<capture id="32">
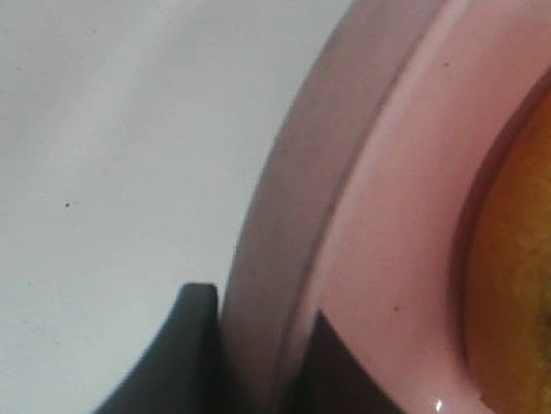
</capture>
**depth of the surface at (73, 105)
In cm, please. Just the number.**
24.5

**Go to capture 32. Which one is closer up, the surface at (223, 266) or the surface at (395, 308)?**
surface at (395, 308)

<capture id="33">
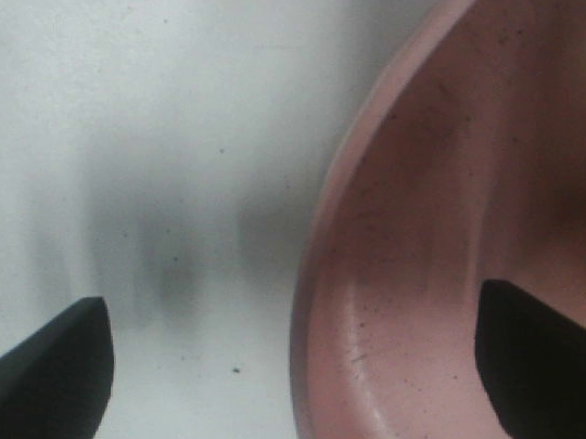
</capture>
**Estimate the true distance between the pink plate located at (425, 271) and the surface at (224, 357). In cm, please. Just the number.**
5.7

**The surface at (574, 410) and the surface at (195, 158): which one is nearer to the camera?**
surface at (574, 410)

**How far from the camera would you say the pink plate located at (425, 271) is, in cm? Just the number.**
13.2

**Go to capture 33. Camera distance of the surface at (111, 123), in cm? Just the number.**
12.0

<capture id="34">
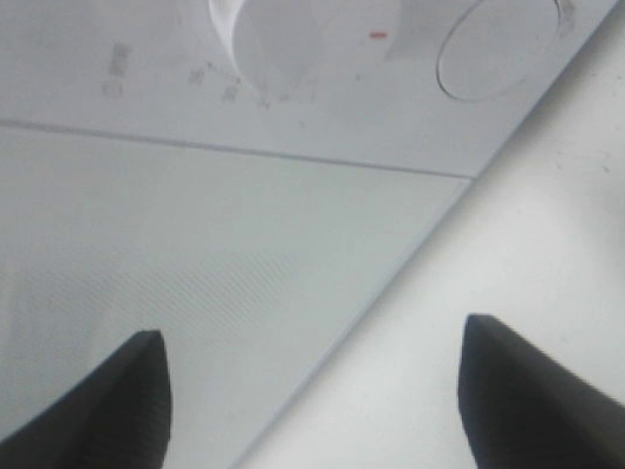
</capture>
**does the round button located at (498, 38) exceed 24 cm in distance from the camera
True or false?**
False

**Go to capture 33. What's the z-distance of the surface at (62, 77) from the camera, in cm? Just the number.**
11.5

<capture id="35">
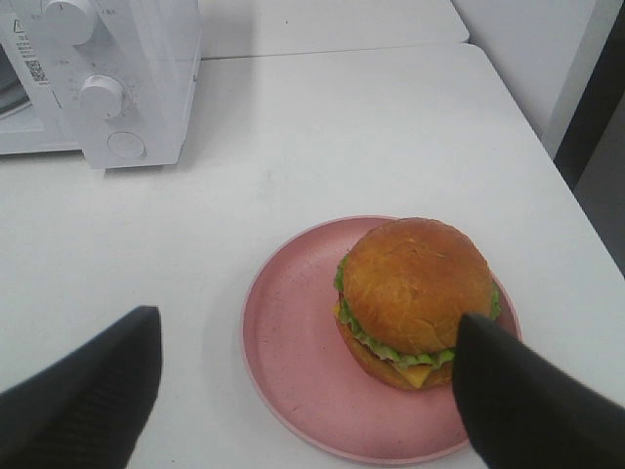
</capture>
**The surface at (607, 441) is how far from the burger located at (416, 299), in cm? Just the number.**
24.1

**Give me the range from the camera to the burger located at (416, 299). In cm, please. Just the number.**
30.9

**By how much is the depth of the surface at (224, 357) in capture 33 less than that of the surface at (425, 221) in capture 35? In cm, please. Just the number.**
20.3

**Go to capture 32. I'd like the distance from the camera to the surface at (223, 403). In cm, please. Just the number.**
9.5

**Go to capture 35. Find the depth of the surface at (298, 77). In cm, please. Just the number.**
66.0

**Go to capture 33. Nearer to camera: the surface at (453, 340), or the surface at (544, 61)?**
surface at (544, 61)

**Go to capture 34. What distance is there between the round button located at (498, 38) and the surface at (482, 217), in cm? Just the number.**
8.9

